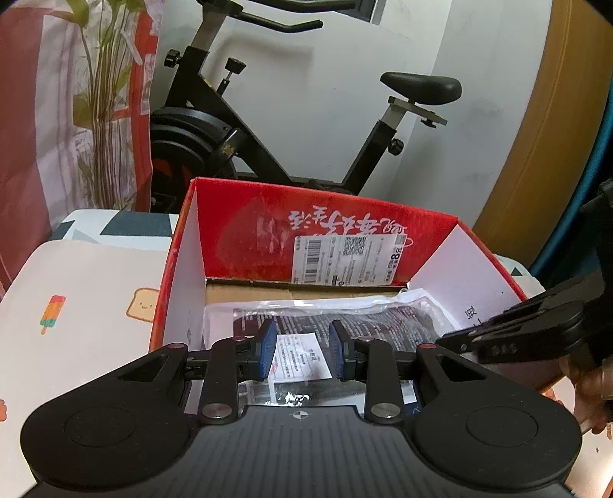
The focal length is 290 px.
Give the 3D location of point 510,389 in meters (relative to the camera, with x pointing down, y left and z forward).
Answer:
(0.036, -0.057, 0.056)

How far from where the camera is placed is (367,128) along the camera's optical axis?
103.7 cm

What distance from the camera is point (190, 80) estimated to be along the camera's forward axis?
0.62 meters

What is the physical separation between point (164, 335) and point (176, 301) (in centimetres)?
3.7

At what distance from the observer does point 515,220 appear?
2.032 ft

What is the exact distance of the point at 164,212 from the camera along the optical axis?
32.43 inches

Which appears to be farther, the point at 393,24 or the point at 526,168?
the point at 393,24

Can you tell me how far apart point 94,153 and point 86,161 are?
0.03 metres

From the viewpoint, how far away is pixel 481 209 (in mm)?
678

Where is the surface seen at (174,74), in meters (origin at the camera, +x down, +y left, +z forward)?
(-0.524, 0.363, 0.635)

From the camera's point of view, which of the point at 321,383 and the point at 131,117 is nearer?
the point at 321,383

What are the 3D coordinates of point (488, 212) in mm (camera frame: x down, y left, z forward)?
(-125, -508, 650)

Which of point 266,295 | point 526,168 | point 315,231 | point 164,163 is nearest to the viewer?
point 315,231

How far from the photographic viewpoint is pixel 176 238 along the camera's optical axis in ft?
0.56

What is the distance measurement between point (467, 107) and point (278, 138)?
27.48 inches

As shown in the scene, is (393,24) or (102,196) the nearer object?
(102,196)

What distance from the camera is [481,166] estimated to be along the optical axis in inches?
26.84

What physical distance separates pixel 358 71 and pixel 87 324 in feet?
3.63

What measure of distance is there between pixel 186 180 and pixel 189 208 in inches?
26.08

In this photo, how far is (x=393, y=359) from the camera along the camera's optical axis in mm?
85

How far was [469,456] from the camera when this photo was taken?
1.57 inches

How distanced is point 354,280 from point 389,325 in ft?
0.30

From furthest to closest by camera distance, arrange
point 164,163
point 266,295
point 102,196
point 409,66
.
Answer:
point 409,66 → point 164,163 → point 102,196 → point 266,295
